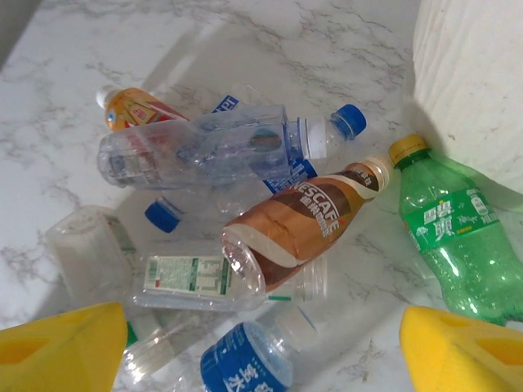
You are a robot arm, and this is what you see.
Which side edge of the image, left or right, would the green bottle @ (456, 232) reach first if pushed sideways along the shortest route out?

Right

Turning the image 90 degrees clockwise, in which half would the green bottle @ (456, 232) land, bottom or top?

Bottom

